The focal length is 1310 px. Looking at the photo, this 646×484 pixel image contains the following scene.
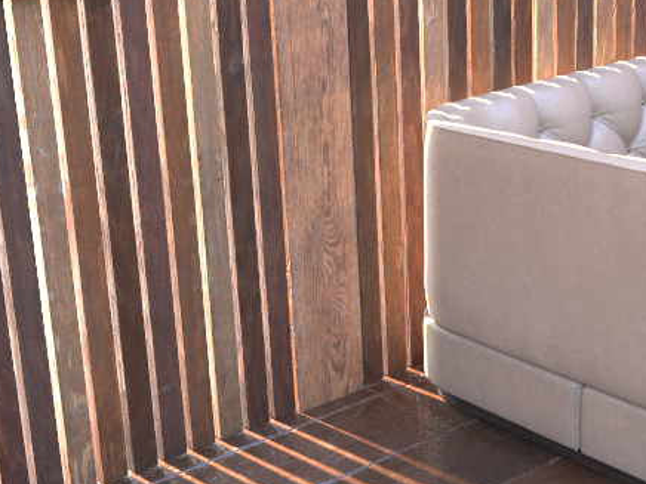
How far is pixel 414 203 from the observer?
4.04 meters

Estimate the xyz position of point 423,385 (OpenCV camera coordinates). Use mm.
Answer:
(308, 444, 4066)

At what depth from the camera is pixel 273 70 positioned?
360 centimetres

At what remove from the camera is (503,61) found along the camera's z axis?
4.14 meters

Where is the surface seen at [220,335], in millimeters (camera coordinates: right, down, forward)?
(-290, 262, 3680)

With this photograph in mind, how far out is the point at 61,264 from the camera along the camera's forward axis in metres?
3.31

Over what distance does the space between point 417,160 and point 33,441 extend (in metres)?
1.43

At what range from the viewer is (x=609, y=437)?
3388 mm

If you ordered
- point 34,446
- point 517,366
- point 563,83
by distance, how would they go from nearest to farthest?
point 34,446
point 517,366
point 563,83

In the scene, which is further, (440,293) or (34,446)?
(440,293)

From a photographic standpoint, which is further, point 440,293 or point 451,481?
point 440,293

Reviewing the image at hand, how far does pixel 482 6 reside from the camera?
403 cm

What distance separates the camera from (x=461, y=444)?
3681 mm

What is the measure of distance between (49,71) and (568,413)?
161 cm

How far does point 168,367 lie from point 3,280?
0.56 meters

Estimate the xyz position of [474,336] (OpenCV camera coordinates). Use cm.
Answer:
(43, 27, 372)

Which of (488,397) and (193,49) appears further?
(488,397)

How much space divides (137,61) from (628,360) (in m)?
1.44

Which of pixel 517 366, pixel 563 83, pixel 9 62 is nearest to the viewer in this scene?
pixel 9 62

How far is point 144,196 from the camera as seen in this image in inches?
135

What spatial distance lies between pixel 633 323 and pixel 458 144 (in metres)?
0.71

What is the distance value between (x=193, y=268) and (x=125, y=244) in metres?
0.23

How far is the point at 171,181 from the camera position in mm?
3467
